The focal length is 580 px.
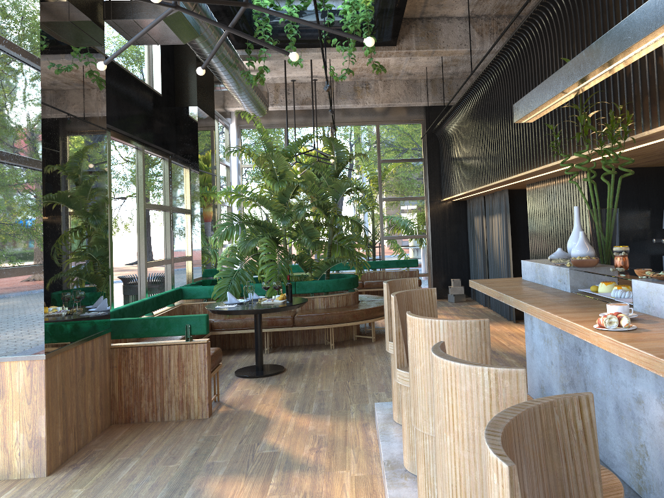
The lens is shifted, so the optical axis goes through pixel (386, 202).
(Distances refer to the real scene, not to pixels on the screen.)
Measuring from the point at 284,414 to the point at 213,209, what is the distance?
14.6 feet

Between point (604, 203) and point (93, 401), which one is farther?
point (604, 203)

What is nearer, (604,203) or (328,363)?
(604,203)

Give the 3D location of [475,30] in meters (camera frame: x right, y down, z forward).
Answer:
(1.25, -2.43, 8.14)

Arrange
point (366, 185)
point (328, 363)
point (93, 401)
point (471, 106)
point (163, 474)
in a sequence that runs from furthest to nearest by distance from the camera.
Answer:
point (366, 185), point (471, 106), point (328, 363), point (93, 401), point (163, 474)

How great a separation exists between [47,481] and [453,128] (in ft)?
27.0

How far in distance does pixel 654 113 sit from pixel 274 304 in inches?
162

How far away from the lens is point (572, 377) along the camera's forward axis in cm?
362

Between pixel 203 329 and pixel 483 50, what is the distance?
18.1ft

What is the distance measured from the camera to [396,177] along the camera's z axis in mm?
12237

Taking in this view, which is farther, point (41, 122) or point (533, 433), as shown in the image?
point (41, 122)

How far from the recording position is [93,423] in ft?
14.4

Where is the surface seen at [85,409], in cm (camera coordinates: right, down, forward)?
(-223, 153, 426)

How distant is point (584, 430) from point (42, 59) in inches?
159

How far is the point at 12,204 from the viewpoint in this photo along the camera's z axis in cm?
377

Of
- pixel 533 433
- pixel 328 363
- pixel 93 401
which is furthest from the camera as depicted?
pixel 328 363

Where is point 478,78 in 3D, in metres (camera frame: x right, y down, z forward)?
(1.24, -1.68, 7.76)

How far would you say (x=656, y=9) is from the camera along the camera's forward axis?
2.49m

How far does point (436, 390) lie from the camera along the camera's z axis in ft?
5.62

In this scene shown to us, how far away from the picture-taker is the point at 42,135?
381 centimetres

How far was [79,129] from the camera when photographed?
4341 millimetres

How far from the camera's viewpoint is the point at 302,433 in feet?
14.1

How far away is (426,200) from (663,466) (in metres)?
9.69
